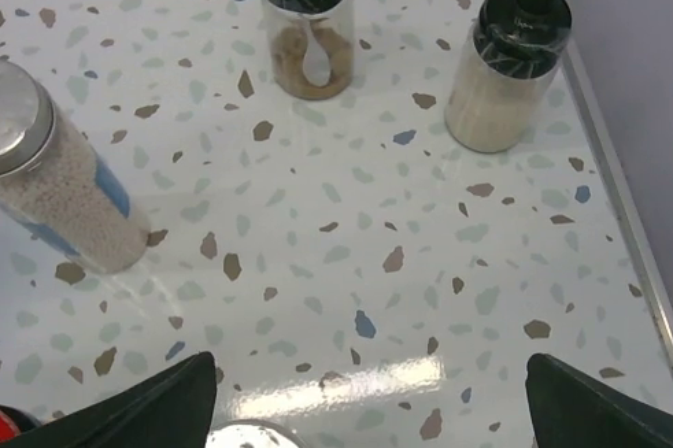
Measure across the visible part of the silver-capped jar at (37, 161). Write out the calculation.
True size ≈ 5.6 cm
Edges: (1, 207), (70, 122)
Size in the image = √((70 - 1)² + (207 - 122)²) = 109 px
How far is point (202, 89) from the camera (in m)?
0.423
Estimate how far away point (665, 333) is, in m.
0.394
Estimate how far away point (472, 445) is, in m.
0.359
